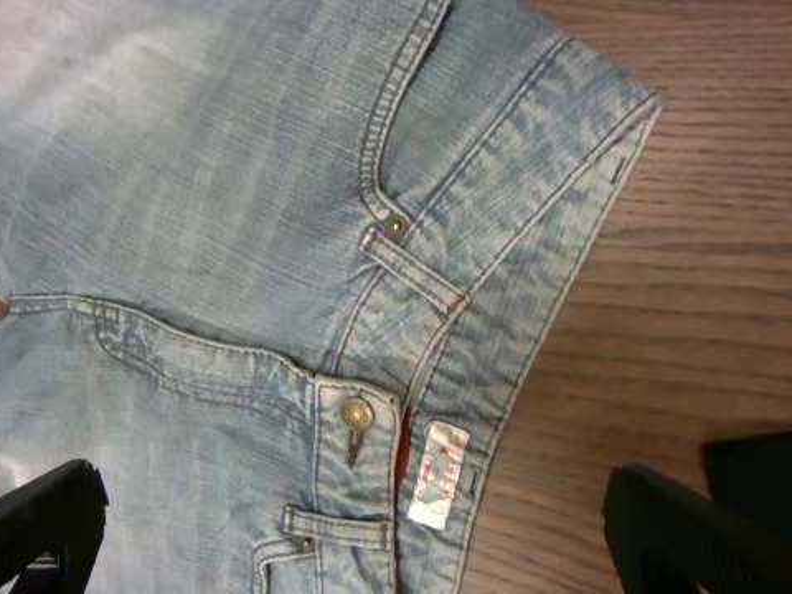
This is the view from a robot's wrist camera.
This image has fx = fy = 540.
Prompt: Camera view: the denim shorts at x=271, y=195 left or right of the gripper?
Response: left

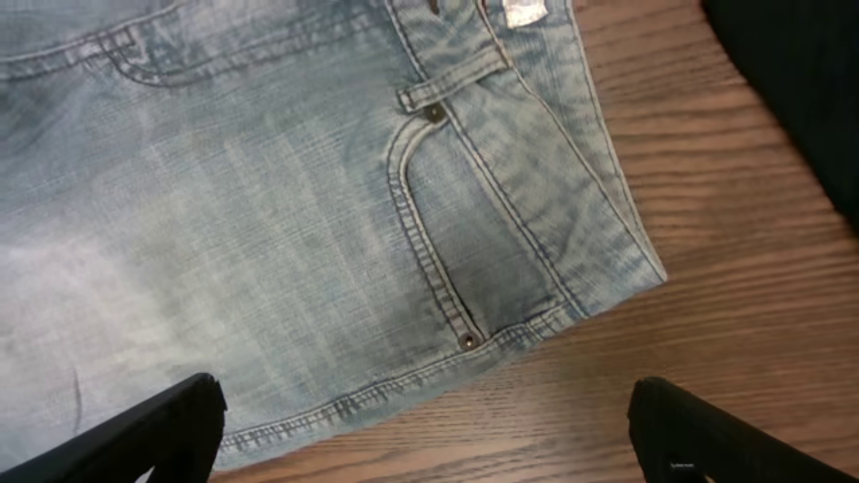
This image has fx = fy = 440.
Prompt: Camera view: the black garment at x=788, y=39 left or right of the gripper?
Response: right

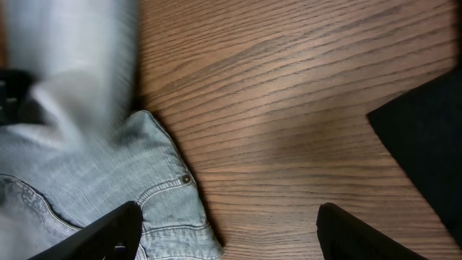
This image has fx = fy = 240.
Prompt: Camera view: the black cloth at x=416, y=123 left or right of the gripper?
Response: right

